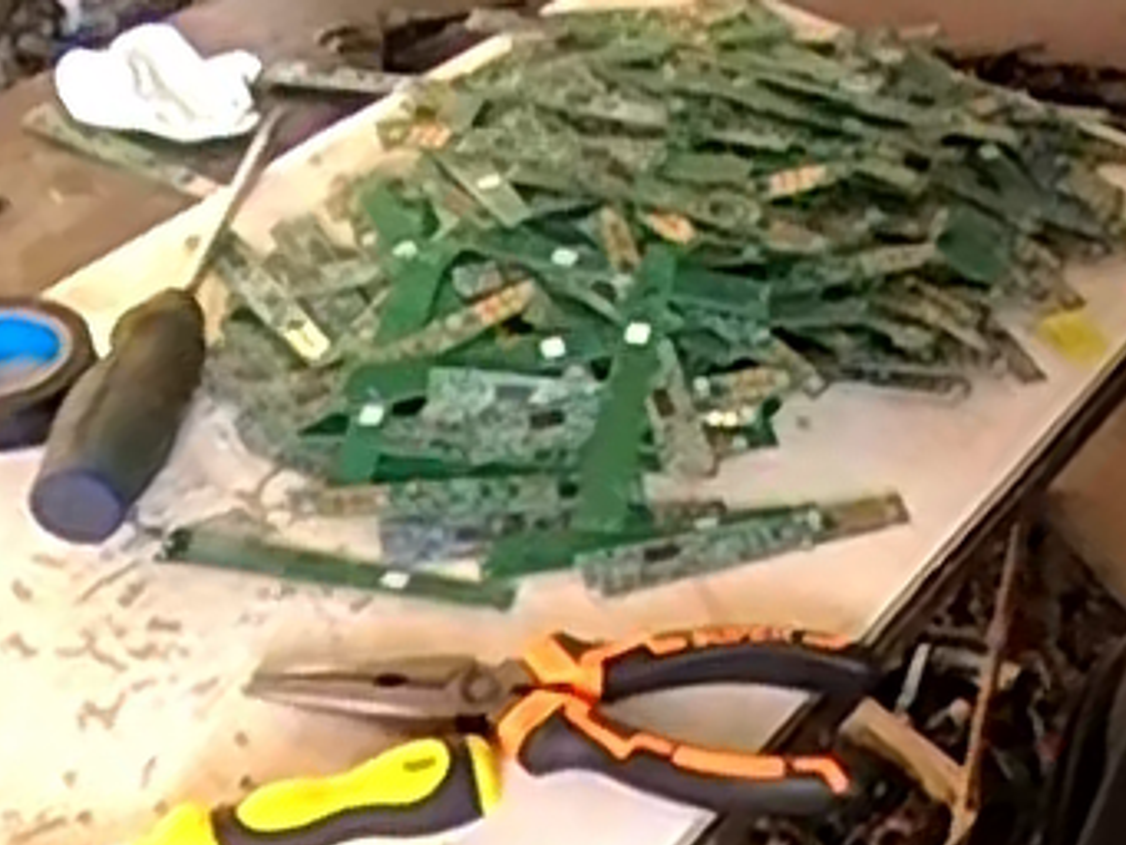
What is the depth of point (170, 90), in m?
0.70
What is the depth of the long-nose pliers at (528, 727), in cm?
48.8
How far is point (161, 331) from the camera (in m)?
0.57
